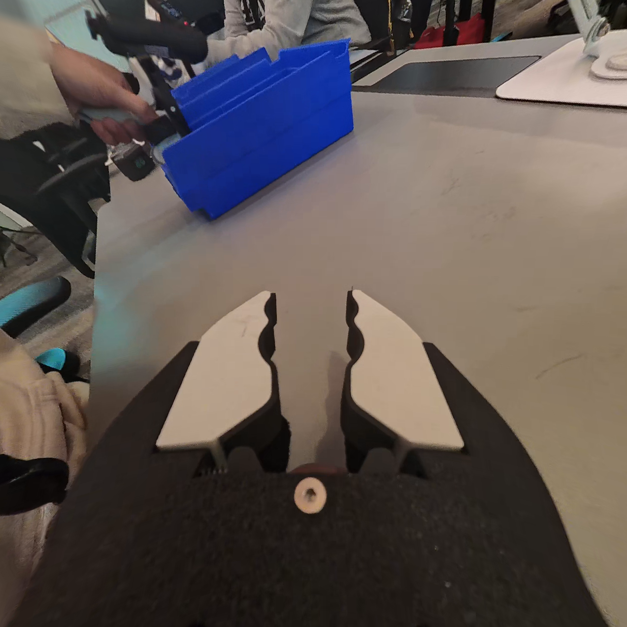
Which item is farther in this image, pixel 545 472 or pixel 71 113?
pixel 71 113

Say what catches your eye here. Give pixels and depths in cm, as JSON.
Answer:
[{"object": "grey table", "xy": [441, 220], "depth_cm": 24.0}]

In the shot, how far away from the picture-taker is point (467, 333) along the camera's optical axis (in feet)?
0.564

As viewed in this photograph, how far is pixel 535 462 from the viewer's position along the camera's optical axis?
0.126m

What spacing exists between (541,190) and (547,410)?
0.629 ft

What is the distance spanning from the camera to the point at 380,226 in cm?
26.3

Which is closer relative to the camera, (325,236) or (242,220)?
(325,236)

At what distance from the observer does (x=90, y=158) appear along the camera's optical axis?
811 millimetres

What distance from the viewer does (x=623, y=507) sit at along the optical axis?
109 millimetres

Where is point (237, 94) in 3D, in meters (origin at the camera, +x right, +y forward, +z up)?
(-0.136, 0.469, 0.390)

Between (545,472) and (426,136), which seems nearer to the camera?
(545,472)

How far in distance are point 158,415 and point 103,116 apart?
443mm

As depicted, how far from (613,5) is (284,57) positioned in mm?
2905

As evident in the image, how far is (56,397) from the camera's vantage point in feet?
0.785

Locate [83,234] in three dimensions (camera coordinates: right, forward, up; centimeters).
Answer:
(-91.8, 104.9, 31.3)

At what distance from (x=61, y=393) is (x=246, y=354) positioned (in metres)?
0.278

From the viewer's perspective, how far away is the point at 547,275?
0.583 feet

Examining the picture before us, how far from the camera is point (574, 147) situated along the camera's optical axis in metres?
0.241
